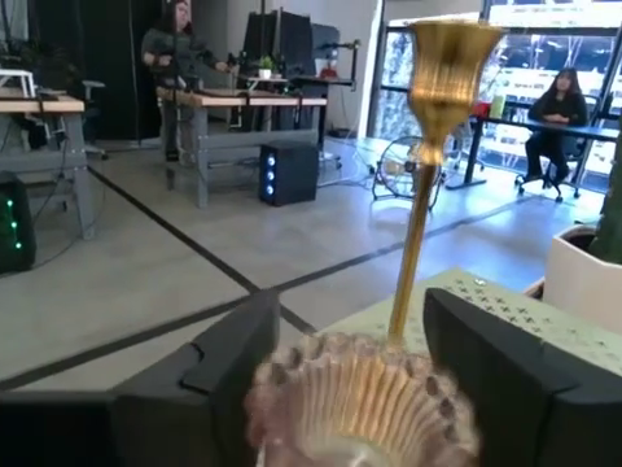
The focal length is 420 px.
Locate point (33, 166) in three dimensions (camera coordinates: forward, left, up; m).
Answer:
(2.699, 1.786, 0.428)

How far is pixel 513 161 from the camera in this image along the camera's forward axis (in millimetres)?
4757

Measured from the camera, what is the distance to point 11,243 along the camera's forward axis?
2.35m

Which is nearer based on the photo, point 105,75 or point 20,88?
point 20,88

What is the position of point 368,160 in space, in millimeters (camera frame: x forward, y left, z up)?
(5061, -695, 879)

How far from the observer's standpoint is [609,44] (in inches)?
152.48

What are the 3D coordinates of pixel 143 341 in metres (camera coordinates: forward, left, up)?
(1.897, 0.760, -0.491)

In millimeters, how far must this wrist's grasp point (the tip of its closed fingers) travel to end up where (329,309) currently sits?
2166

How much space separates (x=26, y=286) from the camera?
89.28 inches

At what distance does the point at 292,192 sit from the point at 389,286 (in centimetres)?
162.8

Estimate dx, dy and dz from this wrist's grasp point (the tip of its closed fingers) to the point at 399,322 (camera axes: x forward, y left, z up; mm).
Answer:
(76, -28, -19)

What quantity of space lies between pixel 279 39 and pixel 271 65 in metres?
0.25

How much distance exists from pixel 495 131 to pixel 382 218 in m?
2.19

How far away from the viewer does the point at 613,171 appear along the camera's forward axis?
1.473ft

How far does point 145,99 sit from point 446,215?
11.691ft

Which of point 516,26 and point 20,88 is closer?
point 20,88

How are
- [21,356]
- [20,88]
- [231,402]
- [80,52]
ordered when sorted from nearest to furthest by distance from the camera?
[231,402], [21,356], [20,88], [80,52]

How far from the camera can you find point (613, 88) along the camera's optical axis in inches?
154.73

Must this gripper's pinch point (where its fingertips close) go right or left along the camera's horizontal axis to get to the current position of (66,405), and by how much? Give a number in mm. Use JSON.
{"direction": "left", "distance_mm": 32}

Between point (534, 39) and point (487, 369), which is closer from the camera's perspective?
point (487, 369)

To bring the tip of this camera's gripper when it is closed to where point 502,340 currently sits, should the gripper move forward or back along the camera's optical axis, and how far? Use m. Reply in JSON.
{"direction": "back", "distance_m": 0.035}

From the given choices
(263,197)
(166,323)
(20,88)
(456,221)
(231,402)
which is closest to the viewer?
(231,402)

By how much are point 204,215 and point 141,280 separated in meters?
1.14

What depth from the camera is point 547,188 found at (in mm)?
4491

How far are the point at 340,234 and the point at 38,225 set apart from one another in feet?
7.29

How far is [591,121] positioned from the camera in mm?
4080

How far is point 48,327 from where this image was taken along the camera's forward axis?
6.394 ft
